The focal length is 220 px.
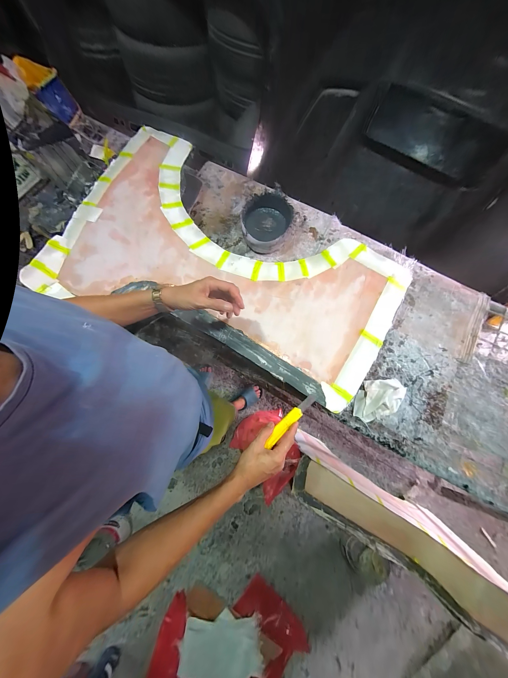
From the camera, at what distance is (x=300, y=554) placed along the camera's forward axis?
1.177 m

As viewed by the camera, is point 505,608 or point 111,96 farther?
point 111,96

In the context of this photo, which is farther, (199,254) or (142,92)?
(142,92)

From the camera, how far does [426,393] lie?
67.0 cm

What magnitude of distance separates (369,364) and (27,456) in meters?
0.592

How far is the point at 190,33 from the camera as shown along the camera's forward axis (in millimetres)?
1009

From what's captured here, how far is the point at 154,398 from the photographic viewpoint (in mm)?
328

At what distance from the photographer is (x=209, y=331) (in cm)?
55.3

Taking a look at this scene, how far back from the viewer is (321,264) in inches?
23.36

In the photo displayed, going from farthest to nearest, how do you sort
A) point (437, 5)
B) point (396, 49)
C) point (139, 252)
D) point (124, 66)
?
1. point (124, 66)
2. point (396, 49)
3. point (437, 5)
4. point (139, 252)

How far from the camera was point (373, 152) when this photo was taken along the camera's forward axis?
3.552 ft

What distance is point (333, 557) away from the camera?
1139 millimetres

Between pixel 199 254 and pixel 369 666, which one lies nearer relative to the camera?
pixel 199 254

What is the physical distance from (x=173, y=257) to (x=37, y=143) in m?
0.657

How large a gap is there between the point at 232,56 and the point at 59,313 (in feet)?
5.111

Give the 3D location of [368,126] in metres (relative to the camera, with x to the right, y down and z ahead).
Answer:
(0.533, -0.989, 1.007)

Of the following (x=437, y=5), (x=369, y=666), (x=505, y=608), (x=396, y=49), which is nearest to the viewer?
(x=505, y=608)

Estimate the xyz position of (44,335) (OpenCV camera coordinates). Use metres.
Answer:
(-0.220, -0.004, 0.227)

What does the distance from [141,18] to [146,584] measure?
2000 millimetres

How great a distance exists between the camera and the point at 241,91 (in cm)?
118.6

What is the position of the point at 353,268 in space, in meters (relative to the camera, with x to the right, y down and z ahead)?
(0.273, -0.192, 0.591)

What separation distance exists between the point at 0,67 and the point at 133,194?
57.2 centimetres

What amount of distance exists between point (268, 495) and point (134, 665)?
1201 mm
